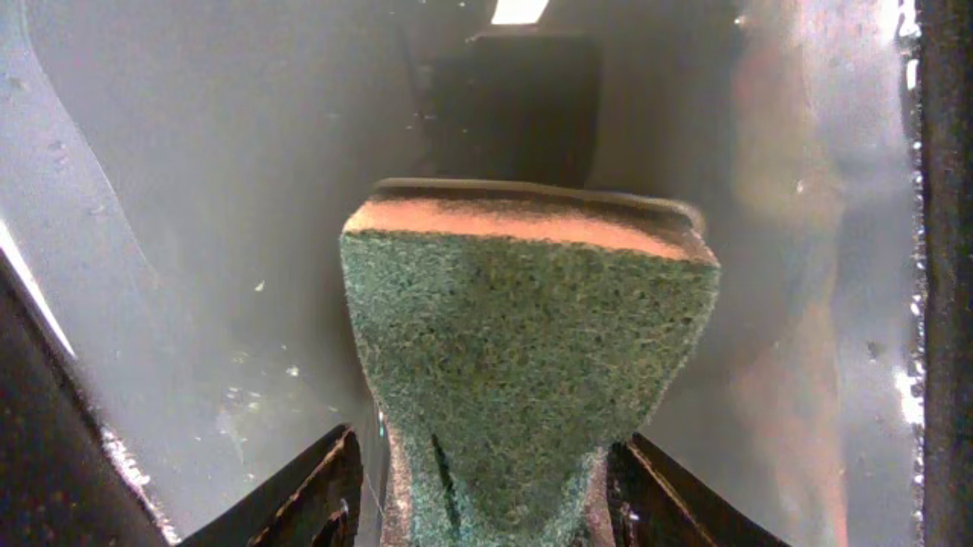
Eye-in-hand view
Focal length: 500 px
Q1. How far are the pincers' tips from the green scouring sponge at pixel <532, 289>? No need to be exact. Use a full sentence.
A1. The gap from the gripper tips to the green scouring sponge at pixel <532, 289> is around 0.04 metres.

